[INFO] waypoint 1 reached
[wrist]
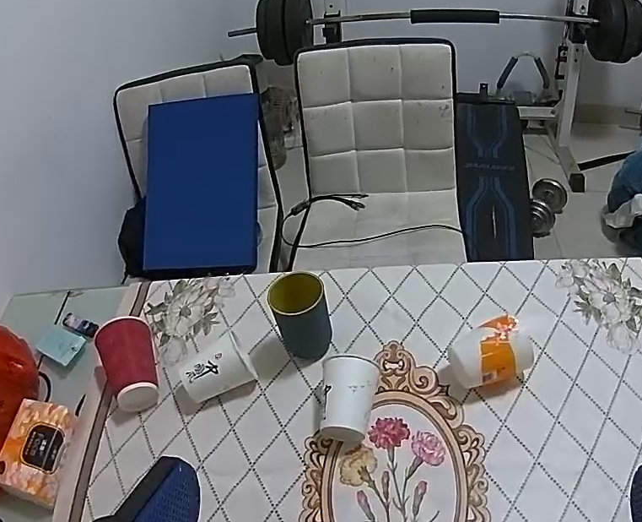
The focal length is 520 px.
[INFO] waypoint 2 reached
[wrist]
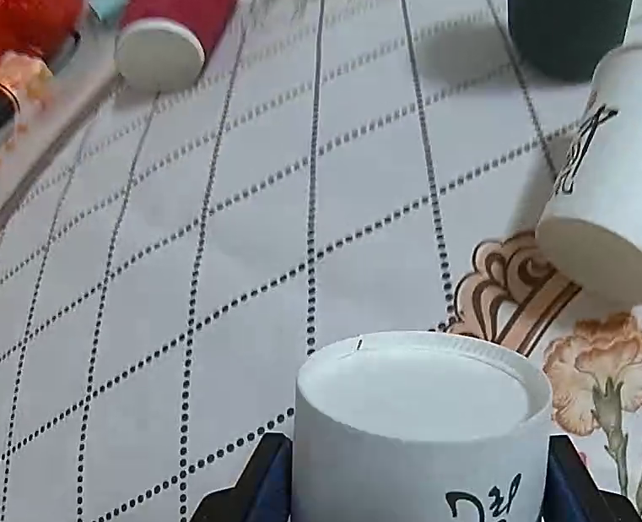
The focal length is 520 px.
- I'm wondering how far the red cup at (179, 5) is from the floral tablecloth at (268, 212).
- around 18 cm
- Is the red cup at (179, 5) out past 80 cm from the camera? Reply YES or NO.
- NO
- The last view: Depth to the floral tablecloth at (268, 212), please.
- around 26 cm
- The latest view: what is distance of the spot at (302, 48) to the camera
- around 34 cm
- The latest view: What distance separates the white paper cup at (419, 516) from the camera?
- around 8 cm
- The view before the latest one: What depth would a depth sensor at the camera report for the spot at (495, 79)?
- around 230 cm
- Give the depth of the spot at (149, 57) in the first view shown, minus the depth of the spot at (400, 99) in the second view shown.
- 123 cm
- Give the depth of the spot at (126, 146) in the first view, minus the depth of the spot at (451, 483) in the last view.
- 132 cm
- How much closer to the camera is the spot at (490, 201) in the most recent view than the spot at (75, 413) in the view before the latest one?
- 44 cm
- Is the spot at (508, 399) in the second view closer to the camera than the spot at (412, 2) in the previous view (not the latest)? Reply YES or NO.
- YES
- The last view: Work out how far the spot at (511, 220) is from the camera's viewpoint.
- around 22 cm
